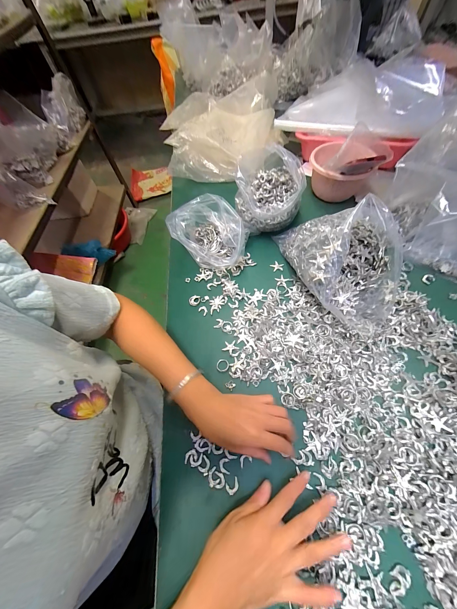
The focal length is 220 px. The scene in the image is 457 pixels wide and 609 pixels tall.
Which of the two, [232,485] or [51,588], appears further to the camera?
[232,485]

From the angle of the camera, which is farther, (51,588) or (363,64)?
(363,64)

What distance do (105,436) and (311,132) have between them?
0.749 metres

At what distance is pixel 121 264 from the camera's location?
1.399 meters

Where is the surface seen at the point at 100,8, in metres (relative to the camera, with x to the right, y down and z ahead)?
(-0.928, -2.131, 1.588)

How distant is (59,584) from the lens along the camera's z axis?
5.75 inches

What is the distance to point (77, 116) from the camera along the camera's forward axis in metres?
1.104

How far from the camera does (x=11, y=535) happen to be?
139 millimetres

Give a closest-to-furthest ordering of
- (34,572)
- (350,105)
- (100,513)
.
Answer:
(34,572)
(100,513)
(350,105)

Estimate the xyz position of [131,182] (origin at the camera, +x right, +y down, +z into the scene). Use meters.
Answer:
(-0.795, -0.987, 1.798)

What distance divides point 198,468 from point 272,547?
0.387 ft

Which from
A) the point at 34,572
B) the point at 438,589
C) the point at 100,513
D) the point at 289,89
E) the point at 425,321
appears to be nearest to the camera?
the point at 34,572

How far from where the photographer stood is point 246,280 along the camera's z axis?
45.9 centimetres

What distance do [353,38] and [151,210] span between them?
1.369m

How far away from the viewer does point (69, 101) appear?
1069mm

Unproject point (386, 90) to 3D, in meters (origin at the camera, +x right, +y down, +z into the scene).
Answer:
(0.394, -0.533, 0.551)

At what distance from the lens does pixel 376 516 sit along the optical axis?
0.869 feet

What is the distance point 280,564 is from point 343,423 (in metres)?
0.172

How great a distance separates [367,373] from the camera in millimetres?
354

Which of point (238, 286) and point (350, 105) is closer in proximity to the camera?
point (238, 286)

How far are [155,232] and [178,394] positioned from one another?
1.433 meters

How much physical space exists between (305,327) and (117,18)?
253.2 centimetres

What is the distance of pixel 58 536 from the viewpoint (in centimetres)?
15.3
